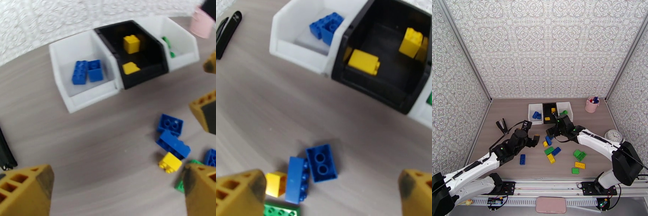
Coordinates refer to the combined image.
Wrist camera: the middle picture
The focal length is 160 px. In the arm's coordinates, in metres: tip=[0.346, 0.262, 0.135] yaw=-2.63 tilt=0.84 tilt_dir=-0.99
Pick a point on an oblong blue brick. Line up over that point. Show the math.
Oblong blue brick: pixel (297, 179)
Spot straight below the gripper: (342, 169)
Offset right in the picture ≈ -0.056 m
Offset up in the picture ≈ -0.013 m
Picture right, in the arm's axes = (cos(yaw), sin(yaw)) = (cos(-2.63), sin(-2.63)) = (-0.872, -0.490)
Picture up, in the arm's axes = (-sin(yaw), cos(yaw)) = (0.490, -0.872)
Move = offset right × picture right + offset up × picture up = -0.056 × (-0.872, -0.490) + (-0.013) × (0.490, -0.872) = (0.042, 0.039) m
Goal = tip + move = (0.346, 0.262) + (0.042, 0.039) = (0.388, 0.301) m
Length of the move = √(0.042² + 0.039²) = 0.057 m
Lined up already (within 0.02 m)? 0.057 ≥ 0.02, so no
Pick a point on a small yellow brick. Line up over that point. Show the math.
Small yellow brick: pixel (275, 184)
Spot straight below the gripper: (342, 169)
Offset right in the picture ≈ -0.087 m
Offset up in the picture ≈ -0.024 m
Picture right, in the arm's axes = (cos(yaw), sin(yaw)) = (cos(-2.63), sin(-2.63)) = (-0.872, -0.490)
Picture up, in the arm's axes = (-sin(yaw), cos(yaw)) = (0.490, -0.872)
Move = offset right × picture right + offset up × picture up = -0.087 × (-0.872, -0.490) + (-0.024) × (0.490, -0.872) = (0.064, 0.064) m
Goal = tip + move = (0.346, 0.262) + (0.064, 0.064) = (0.410, 0.326) m
Length of the move = √(0.064² + 0.064²) = 0.091 m
Lined up already (within 0.02 m)? 0.091 ≥ 0.02, so no
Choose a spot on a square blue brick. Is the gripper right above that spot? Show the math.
Square blue brick: pixel (321, 163)
Spot straight below the gripper: (342, 169)
Offset right in the picture ≈ -0.026 m
Offset up in the picture ≈ 0.009 m
Picture right, in the arm's axes = (cos(yaw), sin(yaw)) = (cos(-2.63), sin(-2.63)) = (-0.872, -0.490)
Picture up, in the arm's axes = (-sin(yaw), cos(yaw)) = (0.490, -0.872)
Move = offset right × picture right + offset up × picture up = -0.026 × (-0.872, -0.490) + 0.009 × (0.490, -0.872) = (0.027, 0.005) m
Goal = tip + move = (0.346, 0.262) + (0.027, 0.005) = (0.373, 0.267) m
Length of the move = √(0.027² + 0.005²) = 0.027 m
Lined up (within 0.02 m)? 0.027 ≥ 0.02, so no
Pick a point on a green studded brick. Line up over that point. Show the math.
Green studded brick: pixel (281, 209)
Spot straight below the gripper: (342, 169)
Offset right in the picture ≈ -0.086 m
Offset up in the picture ≈ -0.068 m
Picture right, in the arm's axes = (cos(yaw), sin(yaw)) = (cos(-2.63), sin(-2.63)) = (-0.872, -0.490)
Picture up, in the arm's axes = (-sin(yaw), cos(yaw)) = (0.490, -0.872)
Move = offset right × picture right + offset up × picture up = -0.086 × (-0.872, -0.490) + (-0.068) × (0.490, -0.872) = (0.042, 0.101) m
Goal = tip + move = (0.346, 0.262) + (0.042, 0.101) = (0.388, 0.363) m
Length of the move = √(0.042² + 0.101²) = 0.109 m
Lined up already (within 0.02 m)? 0.109 ≥ 0.02, so no
